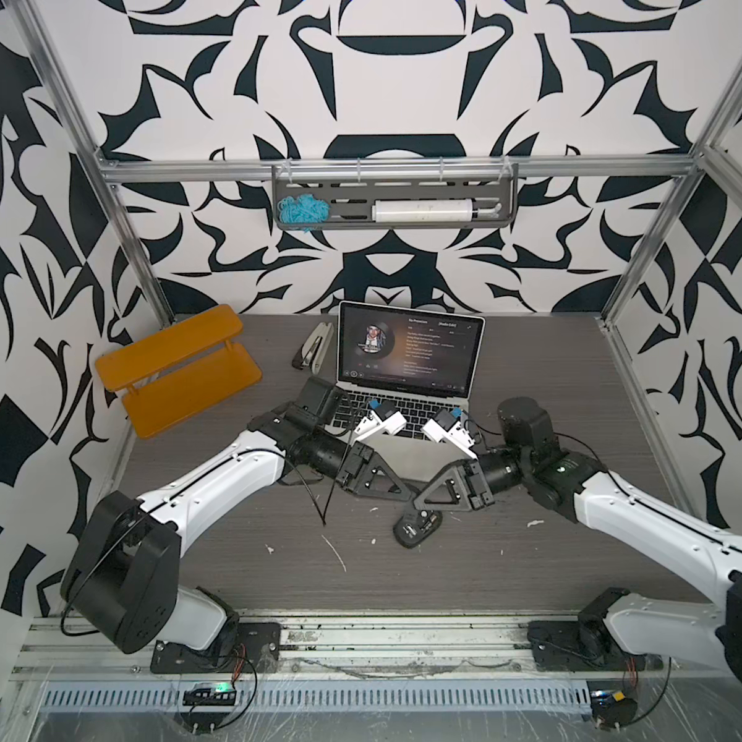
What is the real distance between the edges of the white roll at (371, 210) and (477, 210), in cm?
20.4
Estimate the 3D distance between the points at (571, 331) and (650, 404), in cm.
25.2
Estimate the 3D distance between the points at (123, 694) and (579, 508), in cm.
72.4
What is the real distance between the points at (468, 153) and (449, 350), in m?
0.397
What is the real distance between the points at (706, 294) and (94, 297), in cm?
122.4
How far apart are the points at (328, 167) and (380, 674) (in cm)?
90.6
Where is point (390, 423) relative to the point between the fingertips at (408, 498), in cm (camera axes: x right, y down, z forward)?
-2.4, -10.4, 2.7
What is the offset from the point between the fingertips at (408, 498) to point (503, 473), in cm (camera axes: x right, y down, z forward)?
13.2, -3.8, -1.5
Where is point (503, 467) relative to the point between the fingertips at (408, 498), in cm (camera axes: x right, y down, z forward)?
13.3, -4.6, -1.2
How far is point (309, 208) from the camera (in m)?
0.920
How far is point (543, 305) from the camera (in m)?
1.240
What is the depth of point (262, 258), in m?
1.126
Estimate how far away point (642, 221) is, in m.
1.052
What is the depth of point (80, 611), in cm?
43.8
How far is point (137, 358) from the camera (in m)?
0.953
